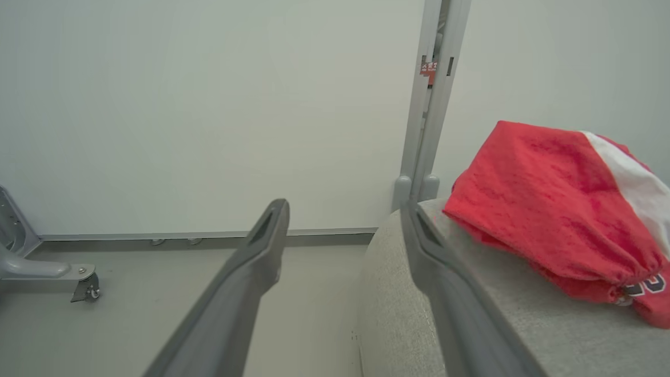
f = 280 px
Is the point at x=307, y=249 set back farther from the camera than the point at x=314, y=71? Return a boolean. True
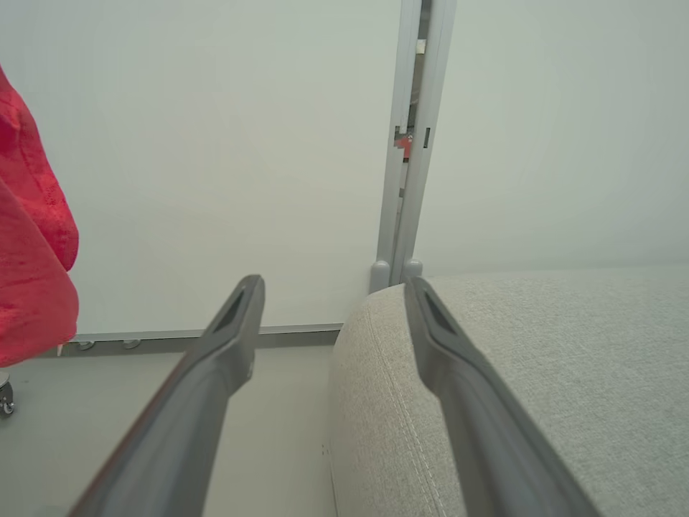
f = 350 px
Is the point at x=570, y=332 set back farther from the camera than the point at x=669, y=247? Return a boolean. False
